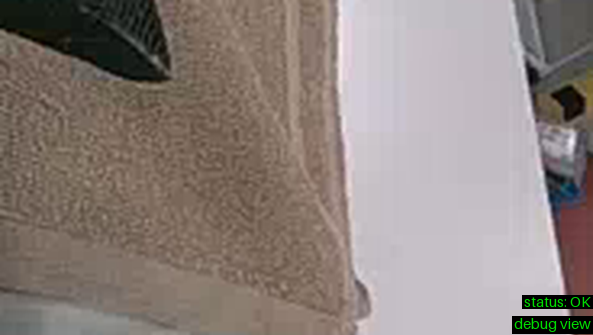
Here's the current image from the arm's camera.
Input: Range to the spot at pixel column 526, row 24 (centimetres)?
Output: 233.9 centimetres
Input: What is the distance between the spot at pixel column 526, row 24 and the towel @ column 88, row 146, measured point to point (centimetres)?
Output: 233.4 centimetres
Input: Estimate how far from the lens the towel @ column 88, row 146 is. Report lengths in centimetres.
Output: 22.2 centimetres
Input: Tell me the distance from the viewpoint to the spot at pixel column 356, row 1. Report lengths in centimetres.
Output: 37.4 centimetres
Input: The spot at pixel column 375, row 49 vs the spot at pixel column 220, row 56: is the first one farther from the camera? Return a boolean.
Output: True
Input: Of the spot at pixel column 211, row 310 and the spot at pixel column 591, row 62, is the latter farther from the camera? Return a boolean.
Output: True
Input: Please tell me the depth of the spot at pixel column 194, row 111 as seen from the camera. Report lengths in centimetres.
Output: 24.2 centimetres
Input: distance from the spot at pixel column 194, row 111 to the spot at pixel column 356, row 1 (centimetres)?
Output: 16.2 centimetres
